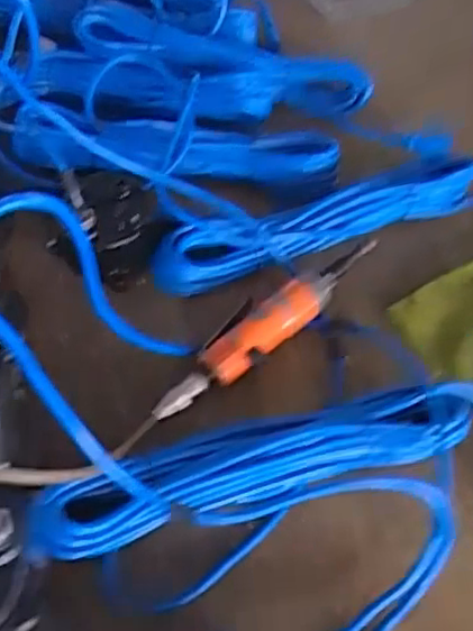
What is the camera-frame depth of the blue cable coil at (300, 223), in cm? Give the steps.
Opposite edges: (154, 271), (472, 166)
Real size across the view ≈ 34.1 cm
Apparent size = √((472 − 154)² + (271 − 166)²) = 335 px
Focal length ≈ 730 px
Depth = focal length × real size ÷ apparent size = 730 × 34.1 ÷ 335 = 74.3 cm
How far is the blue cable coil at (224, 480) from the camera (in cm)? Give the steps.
Opposite edges: (28, 532), (469, 411)
Real size across the view ≈ 35.3 cm
Apparent size = √((469 − 28)² + (532 − 411)²) = 457 px
Depth = focal length × real size ÷ apparent size = 730 × 35.3 ÷ 457 = 56.4 cm
